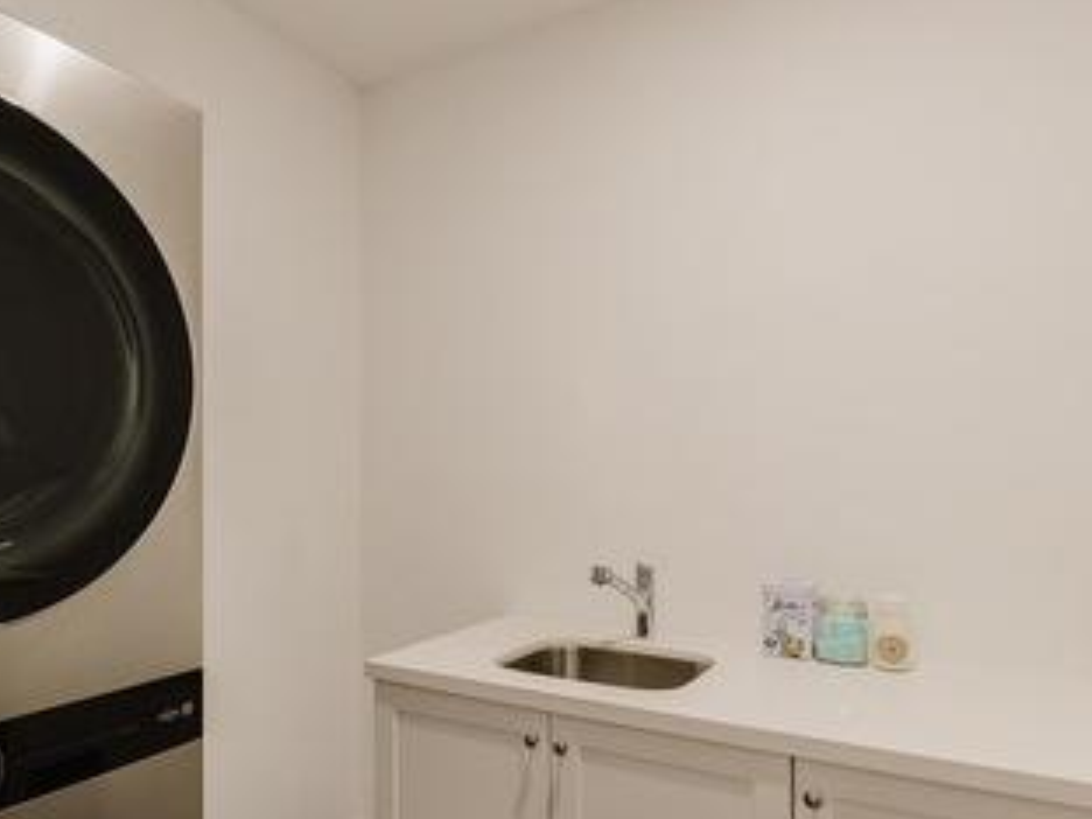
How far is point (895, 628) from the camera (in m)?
1.640
